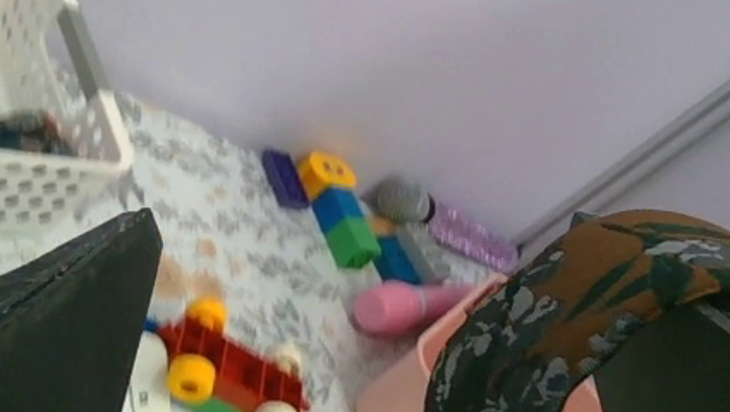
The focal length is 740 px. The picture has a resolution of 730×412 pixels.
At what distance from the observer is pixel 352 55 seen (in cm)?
66.3

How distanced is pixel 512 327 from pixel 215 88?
0.58 meters

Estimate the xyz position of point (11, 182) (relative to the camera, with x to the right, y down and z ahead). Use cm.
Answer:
(-19.5, -1.3, 40.7)

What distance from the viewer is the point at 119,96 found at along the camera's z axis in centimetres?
61.5

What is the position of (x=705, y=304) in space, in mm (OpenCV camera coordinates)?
(44, 13, 96)

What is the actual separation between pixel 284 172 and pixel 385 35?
16.4 cm

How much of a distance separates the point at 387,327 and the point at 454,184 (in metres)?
0.25

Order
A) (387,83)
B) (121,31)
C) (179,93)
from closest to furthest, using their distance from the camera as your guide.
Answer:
(121,31) → (179,93) → (387,83)

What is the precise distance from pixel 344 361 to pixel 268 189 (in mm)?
174

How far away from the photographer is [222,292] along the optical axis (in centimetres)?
56.5

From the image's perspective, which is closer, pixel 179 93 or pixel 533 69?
pixel 179 93

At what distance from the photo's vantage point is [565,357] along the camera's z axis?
4.03 inches

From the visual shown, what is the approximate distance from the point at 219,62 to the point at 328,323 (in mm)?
243

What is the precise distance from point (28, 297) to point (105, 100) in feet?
1.29

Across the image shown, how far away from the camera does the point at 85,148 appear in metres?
0.46

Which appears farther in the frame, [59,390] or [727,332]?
[59,390]

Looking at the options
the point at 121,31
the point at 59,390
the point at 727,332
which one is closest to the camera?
the point at 727,332

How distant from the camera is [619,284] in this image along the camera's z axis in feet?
0.34

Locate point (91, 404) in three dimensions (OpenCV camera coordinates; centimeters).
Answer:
(-4.3, 3.1, 12.0)

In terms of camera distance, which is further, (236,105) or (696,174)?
(696,174)

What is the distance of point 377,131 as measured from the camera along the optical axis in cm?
74.6

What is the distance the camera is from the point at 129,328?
13.7cm

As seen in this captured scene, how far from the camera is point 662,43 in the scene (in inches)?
29.28
